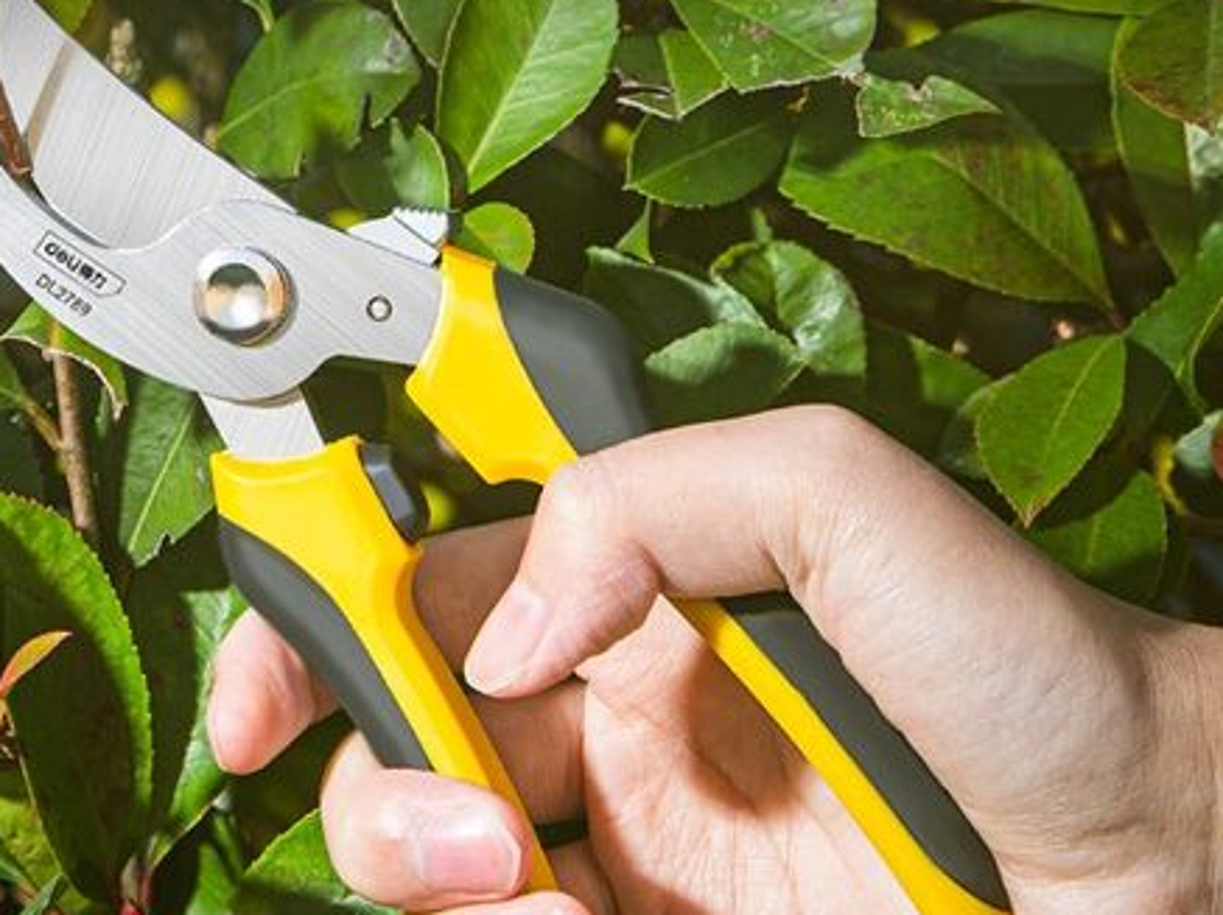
Question: please estimate depth for the yellow handle at column 435, row 717
Answer in cm.
Answer: 42.0 cm.

Question: What's the distance to the pruning shears from the camera position in cm?
Answer: 42.0 cm.

Question: Find the depth of the black rubber grip at column 782, row 633. Answer in cm.
Answer: 41.5 cm.

Question: Looking at this photo, what's the depth of point column 298, row 882 in cm?
Answer: 44.9 cm.

Question: In this picture, how far from the camera is point column 521, row 426 in cm?
Answer: 41.8 cm.

